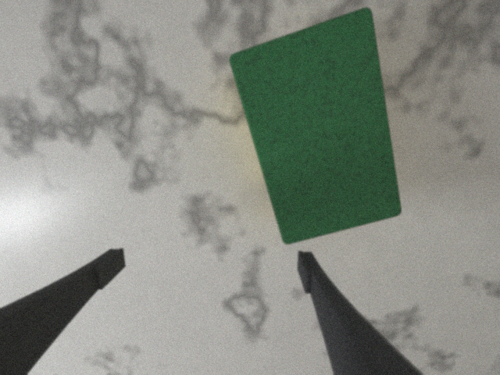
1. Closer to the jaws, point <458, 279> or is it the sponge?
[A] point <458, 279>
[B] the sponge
B
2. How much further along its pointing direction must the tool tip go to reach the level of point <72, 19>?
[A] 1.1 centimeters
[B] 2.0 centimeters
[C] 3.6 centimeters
C
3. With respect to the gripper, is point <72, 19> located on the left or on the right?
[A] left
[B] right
A
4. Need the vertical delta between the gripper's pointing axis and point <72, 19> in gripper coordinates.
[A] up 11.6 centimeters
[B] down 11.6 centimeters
A
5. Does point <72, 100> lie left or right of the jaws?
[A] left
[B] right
A
